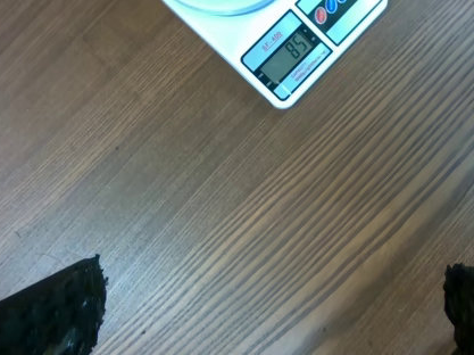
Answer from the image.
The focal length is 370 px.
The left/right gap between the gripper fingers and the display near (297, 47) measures 1.1 cm right.
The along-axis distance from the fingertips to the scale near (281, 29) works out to 27.6 cm.
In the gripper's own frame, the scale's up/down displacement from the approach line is 2.5 cm up.
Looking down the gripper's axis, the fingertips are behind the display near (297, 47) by 27.0 cm.
